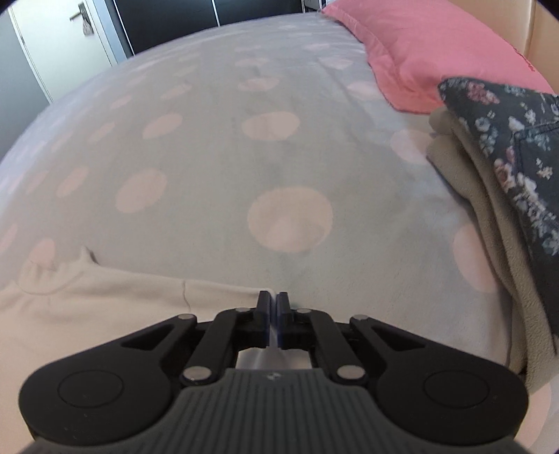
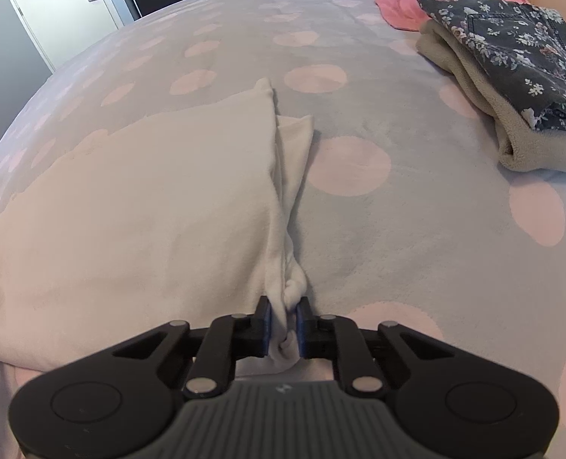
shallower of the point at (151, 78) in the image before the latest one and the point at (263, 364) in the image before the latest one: The point at (263, 364) in the image before the latest one.
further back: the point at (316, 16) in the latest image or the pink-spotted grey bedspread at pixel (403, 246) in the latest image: The point at (316, 16) in the latest image.
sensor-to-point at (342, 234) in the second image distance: 18.7 cm.
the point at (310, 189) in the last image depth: 21.0 cm.
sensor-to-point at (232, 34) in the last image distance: 44.0 cm.
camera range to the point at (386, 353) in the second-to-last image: 6.4 cm.
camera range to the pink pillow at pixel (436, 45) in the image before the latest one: 29.0 cm.
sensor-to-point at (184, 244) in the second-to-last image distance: 22.1 cm.
